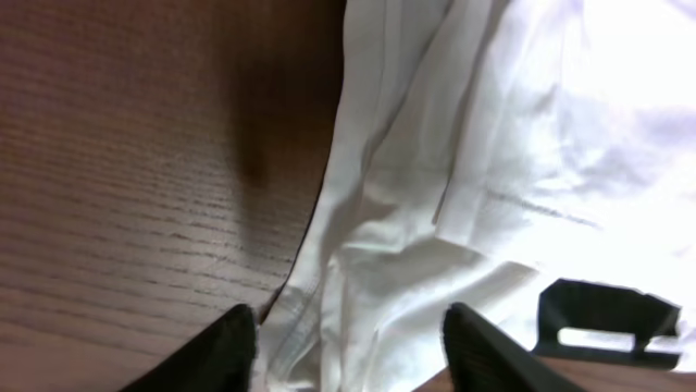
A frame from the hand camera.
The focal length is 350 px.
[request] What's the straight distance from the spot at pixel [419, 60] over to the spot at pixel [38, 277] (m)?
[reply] 0.160 meters
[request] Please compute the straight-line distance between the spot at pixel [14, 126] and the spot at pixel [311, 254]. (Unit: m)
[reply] 0.109 meters
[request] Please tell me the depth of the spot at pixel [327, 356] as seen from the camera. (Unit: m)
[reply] 0.145 meters
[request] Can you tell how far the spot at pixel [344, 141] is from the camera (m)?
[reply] 0.133 meters
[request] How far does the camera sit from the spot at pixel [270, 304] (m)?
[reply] 0.146 meters
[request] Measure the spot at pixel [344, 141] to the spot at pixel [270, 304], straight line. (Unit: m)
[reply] 0.073 meters
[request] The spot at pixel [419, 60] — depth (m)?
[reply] 0.130 meters
